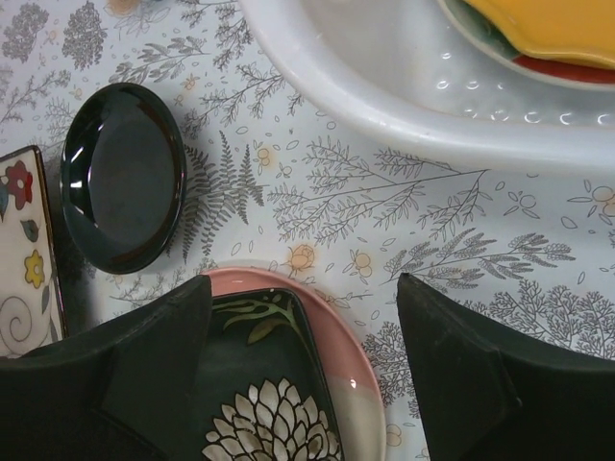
> Report the distance the yellow scalloped plate seen at (569, 31) lies ahead of the fingertips along the gripper's heading. (Unit: cm) A rough figure will do. Just the number.
11
> Looking down the gripper's axis, how far ahead of the tips is the pink plate seen at (351, 378) (cm)? A rough figure will do. Just the number.
1
> Do we move right or left to line up with the pink plate seen at (351, 378)?
right
> left or right of the jaws: the yellow scalloped plate seen at (569, 31)
right
